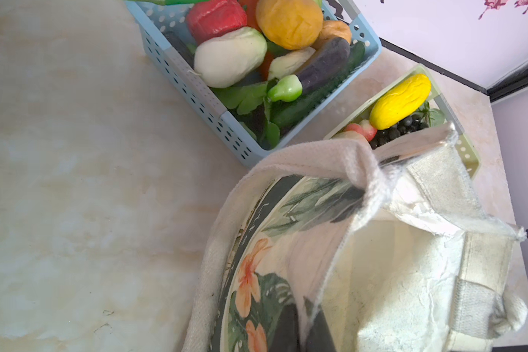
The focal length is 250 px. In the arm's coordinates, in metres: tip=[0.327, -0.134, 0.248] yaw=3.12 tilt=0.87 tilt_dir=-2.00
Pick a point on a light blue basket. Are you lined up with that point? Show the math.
Light blue basket: pixel (183, 71)
Spot straight below the gripper: (296, 320)
Offset right in the picture: about -0.056 m
Offset up in the picture: about 0.189 m
Picture right, in the arm's axes = (cos(yaw), sin(yaw)) = (cos(3.12), sin(3.12)) = (-1.000, 0.022)
Picture up, in the arm's axes = (-sin(yaw), cos(yaw)) = (-0.022, -1.000)
Move = offset right * picture right + offset up * picture up = -0.056 * (-1.000, 0.022) + 0.189 * (-0.022, -1.000) = (0.052, -0.190) m
New position = tip + move = (0.327, -0.134) + (0.052, -0.190) = (0.379, -0.324) m
Length of the move = sqrt(0.052^2 + (-0.190)^2) = 0.197 m
Lined up (within 0.02 m)? 0.197 >= 0.02, so no
